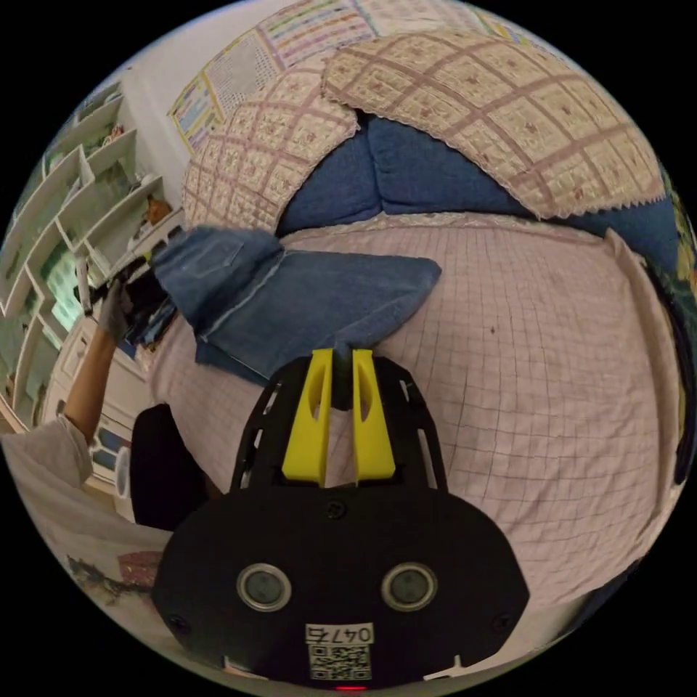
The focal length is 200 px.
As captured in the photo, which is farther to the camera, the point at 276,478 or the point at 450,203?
the point at 450,203

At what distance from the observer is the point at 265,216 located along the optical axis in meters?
0.538

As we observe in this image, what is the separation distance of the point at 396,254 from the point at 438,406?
0.897 ft

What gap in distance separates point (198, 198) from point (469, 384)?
1.173m

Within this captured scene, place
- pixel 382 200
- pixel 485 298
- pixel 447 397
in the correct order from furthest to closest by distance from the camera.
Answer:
pixel 382 200
pixel 485 298
pixel 447 397

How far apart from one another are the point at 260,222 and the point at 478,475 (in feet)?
2.596

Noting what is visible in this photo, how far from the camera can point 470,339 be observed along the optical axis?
0.663 ft

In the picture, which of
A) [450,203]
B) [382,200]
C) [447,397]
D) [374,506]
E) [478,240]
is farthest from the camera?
[382,200]

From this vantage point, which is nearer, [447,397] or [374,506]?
[374,506]

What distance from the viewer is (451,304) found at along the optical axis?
0.775ft

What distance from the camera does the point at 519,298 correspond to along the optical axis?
0.206 m

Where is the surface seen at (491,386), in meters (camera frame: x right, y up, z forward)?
(0.138, -0.033, 0.168)

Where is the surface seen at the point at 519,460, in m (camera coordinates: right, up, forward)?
(0.146, -0.092, 0.124)

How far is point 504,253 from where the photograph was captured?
0.837 feet

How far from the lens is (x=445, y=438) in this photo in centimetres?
16.0

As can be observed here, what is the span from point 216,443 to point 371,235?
485 mm

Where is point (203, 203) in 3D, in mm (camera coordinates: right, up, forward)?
(-637, 652, 618)

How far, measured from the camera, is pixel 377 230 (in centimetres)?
41.6

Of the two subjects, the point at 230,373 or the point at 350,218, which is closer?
the point at 230,373

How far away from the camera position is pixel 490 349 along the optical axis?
187mm

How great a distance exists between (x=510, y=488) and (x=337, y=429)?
0.171 metres

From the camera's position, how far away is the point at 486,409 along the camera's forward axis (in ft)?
0.523

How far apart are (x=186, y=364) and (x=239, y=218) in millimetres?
538
